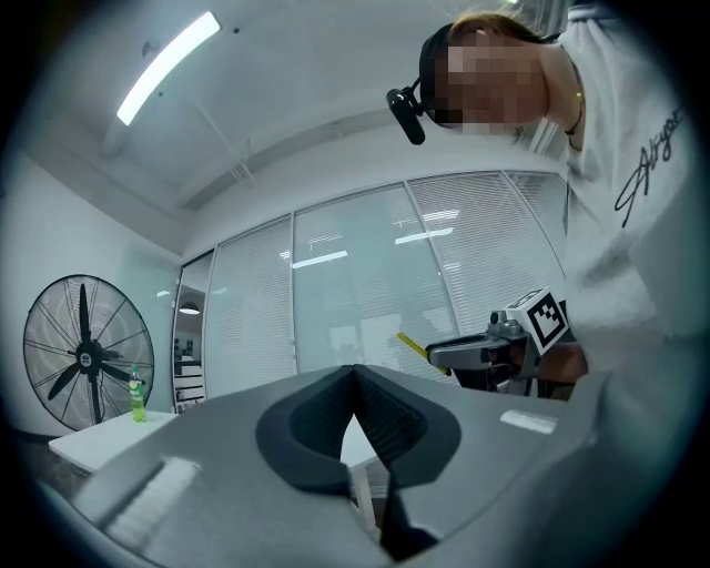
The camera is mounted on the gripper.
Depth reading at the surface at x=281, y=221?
Around 1.58 m.

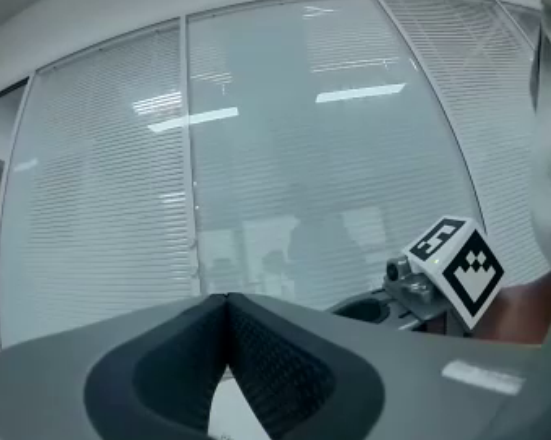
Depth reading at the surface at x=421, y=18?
Around 1.03 m.

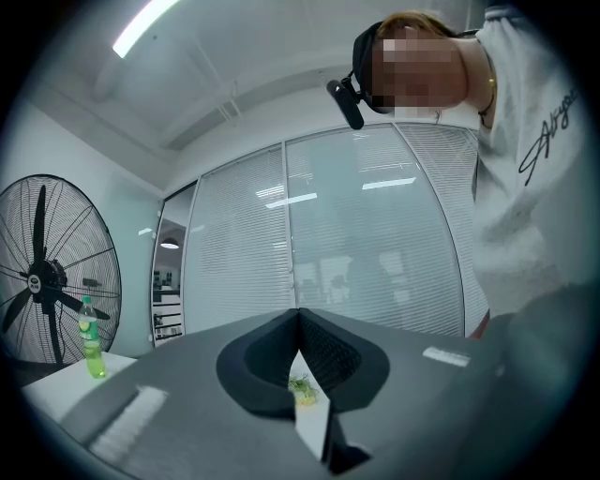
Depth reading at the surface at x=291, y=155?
Around 1.18 m.

